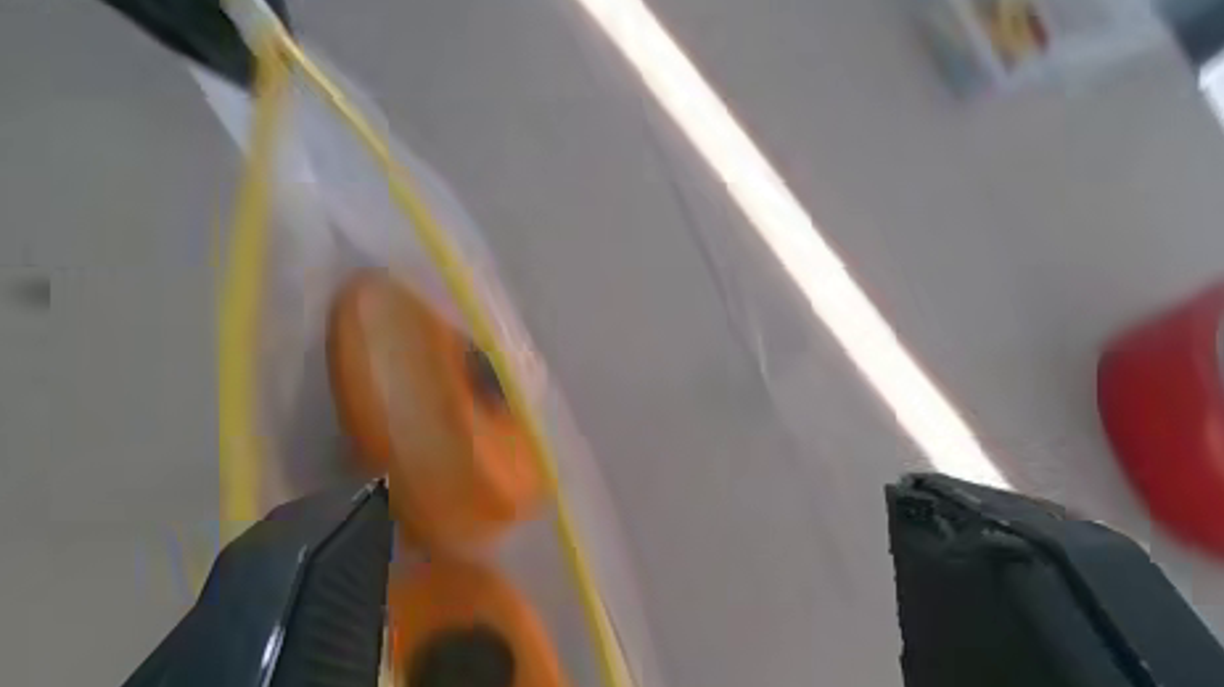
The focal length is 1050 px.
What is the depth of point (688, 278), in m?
0.356
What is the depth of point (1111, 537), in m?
0.075
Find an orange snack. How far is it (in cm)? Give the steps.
Pixel: (432, 421)
Endpoints: (351, 278), (493, 532)
Apparent size = √((493 - 351)² + (532 - 278)²) = 291 px
True size ≈ 7.3 cm
Distance from the camera = focal length × true size / apparent size = 1050 × 7.3 / 291 = 26.3 cm
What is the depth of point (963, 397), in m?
0.397
